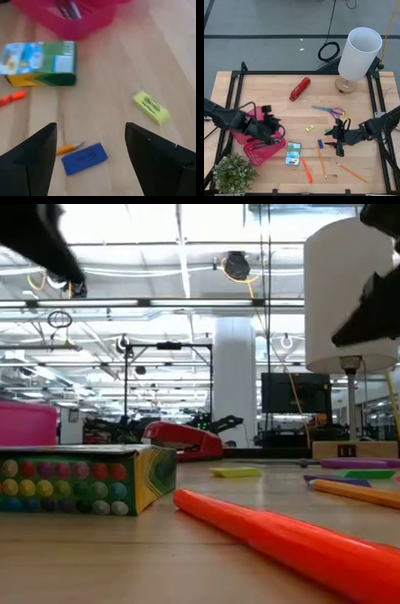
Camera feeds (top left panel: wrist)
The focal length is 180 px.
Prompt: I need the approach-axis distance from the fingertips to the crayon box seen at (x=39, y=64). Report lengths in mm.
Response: 163 millimeters

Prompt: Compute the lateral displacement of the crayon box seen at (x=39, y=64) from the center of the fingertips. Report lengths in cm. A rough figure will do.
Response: 6 centimeters to the left

